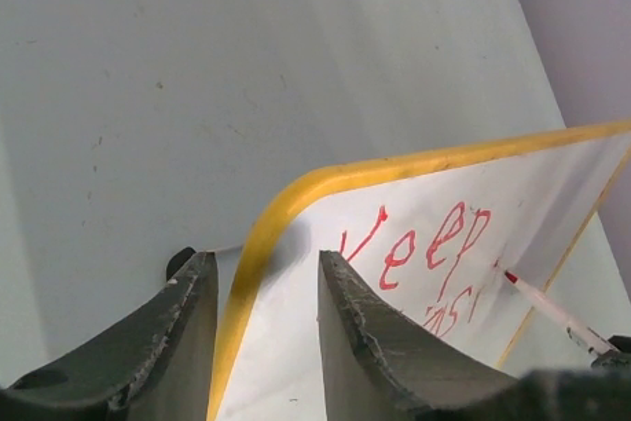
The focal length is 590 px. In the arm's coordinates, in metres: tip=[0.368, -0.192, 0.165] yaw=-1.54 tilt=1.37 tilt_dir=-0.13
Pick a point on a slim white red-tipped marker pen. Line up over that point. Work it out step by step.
Slim white red-tipped marker pen: at (582, 335)
Spot straight below the gripper: (266, 267)
Gap right in the image ≈ 0.206 m
Gap up in the image ≈ 0.013 m, after correcting for the viewing angle (in raw pixels, the point is below the landing spot)
Image right, in the arm's axes = (cos(yaw), sin(yaw)) = (cos(-1.54), sin(-1.54)) = (0.031, -1.000)
Image up, in the arm's axes = (-sin(yaw), cos(yaw)) = (1.000, 0.031)
Move = gap right × image right + gap up × image up = 0.206 × (0.031, -1.000) + 0.013 × (1.000, 0.031) = (0.019, -0.206) m
New position = tip + move = (0.368, -0.192) + (0.019, -0.206) = (0.387, -0.398) m
Distance to move = √(0.019² + (-0.206)²) = 0.207 m
Lined up before the move (within 0.02 m)? 0.207 ≥ 0.02, so no
